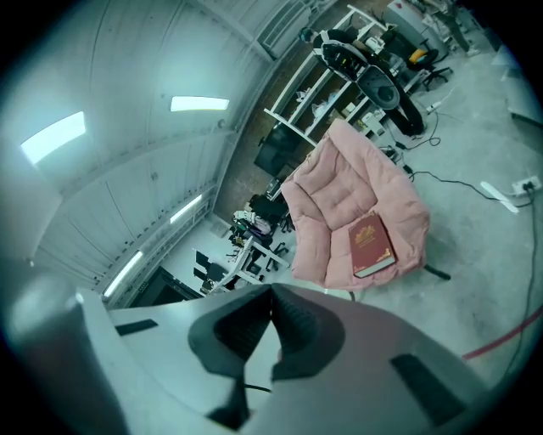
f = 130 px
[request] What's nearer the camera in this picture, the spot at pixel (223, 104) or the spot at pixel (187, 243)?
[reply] spot at pixel (223, 104)
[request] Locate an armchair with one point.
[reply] (343, 200)
